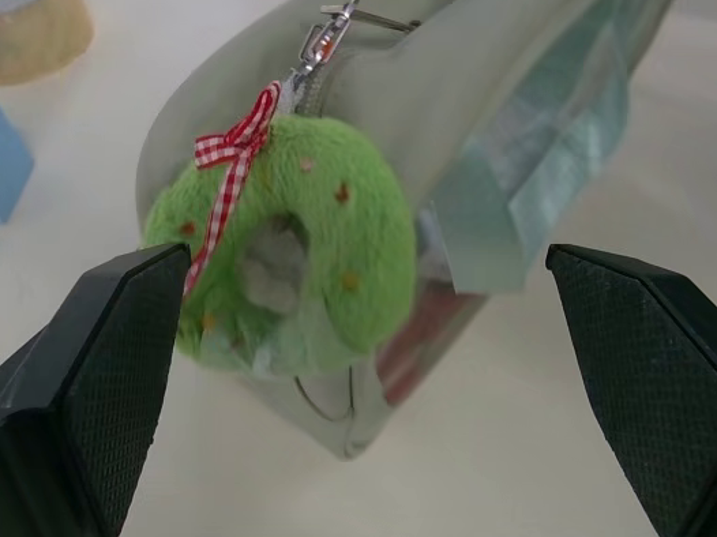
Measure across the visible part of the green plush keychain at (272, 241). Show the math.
True size ≈ 6.2 cm
Endpoints: (197, 141), (358, 356)
Size in the image = √((358 - 197)² + (356 - 141)²) = 269 px
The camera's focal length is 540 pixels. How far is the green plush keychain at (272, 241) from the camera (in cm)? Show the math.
Depth = focal length × true size / size in the image = 540 × 6.2 / 269 = 12.4 cm
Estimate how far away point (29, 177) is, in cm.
31.8
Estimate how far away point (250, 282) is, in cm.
12.9
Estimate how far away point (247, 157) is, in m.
0.12
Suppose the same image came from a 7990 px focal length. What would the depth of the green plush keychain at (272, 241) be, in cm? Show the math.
Depth = focal length × true size / size in the image = 7990 × 6.2 / 269 = 184.2 cm
